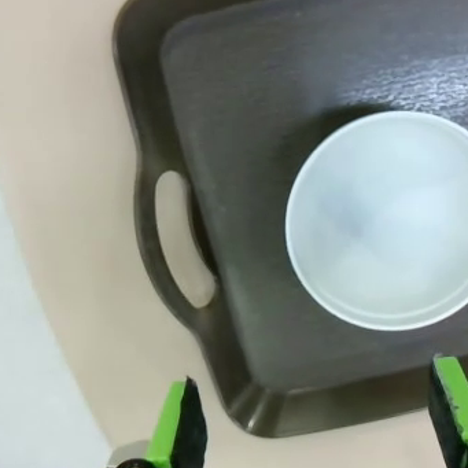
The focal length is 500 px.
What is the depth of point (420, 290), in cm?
28.0
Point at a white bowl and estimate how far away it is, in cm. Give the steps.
Pixel: (397, 207)
Edge pixels: (398, 111), (398, 330)
Span in the image = 330 − 111 = 219 px
Real span ≈ 12.1 cm
Distance = focal length × real span ÷ span in the image = 500 × 12.1 ÷ 219 = 27.6 cm
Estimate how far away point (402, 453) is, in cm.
36.0
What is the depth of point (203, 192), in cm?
29.2
